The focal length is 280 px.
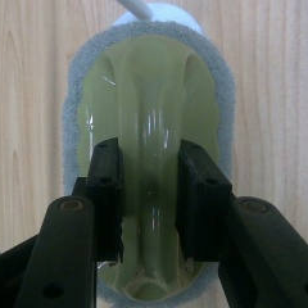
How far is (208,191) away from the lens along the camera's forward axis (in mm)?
77

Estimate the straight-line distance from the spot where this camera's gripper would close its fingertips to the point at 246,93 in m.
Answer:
0.080

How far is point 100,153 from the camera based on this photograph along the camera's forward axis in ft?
0.302

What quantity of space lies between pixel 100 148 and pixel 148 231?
3.2cm

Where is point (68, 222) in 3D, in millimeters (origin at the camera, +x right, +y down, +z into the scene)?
(-21, 17, 65)

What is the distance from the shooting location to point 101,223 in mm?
77

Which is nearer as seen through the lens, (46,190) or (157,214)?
(157,214)

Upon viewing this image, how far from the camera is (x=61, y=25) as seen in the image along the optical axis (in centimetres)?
19.2

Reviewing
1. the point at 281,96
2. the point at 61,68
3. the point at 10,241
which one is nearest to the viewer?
the point at 281,96

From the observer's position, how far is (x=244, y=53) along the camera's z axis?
155 mm

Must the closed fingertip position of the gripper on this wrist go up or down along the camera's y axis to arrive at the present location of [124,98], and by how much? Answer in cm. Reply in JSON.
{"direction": "up", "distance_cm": 2.5}

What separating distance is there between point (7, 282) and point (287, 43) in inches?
6.26

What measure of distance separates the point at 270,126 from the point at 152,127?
0.288ft

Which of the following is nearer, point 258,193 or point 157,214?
point 157,214

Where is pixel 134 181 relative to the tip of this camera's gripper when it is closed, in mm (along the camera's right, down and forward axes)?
(-3, 3, -20)

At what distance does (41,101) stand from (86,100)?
0.115 metres

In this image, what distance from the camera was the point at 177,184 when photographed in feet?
0.310

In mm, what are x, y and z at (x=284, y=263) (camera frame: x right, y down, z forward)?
(25, 21, 57)

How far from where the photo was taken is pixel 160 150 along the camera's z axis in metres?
0.094

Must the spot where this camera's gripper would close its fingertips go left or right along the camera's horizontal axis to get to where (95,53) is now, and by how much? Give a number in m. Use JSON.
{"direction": "left", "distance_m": 0.022}

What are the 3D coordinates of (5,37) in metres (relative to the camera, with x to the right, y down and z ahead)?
(-0.120, -0.095, 0.212)

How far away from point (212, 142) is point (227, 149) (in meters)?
0.019

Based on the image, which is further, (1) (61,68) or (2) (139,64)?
(1) (61,68)

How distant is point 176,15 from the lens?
151 mm

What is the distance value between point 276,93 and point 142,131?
0.092 m

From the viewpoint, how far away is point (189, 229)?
84 millimetres

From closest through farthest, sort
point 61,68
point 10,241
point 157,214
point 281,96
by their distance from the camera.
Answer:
point 157,214 → point 281,96 → point 61,68 → point 10,241
